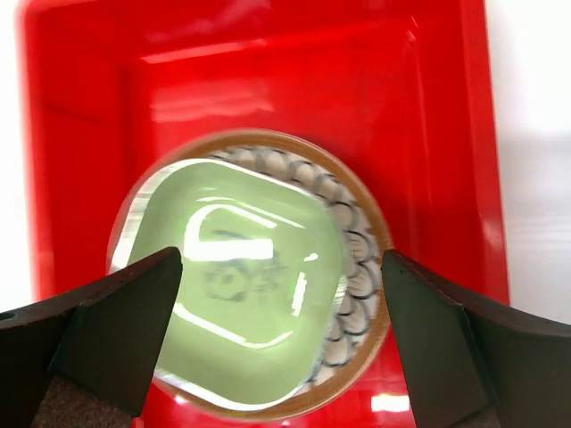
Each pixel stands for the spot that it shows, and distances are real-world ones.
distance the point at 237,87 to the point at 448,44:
15.7 cm
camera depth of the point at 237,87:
28.4 cm
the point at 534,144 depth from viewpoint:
25.8 cm
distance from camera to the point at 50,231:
22.9 cm
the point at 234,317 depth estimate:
24.5 cm
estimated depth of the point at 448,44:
21.3 cm
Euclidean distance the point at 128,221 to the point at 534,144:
29.3 cm
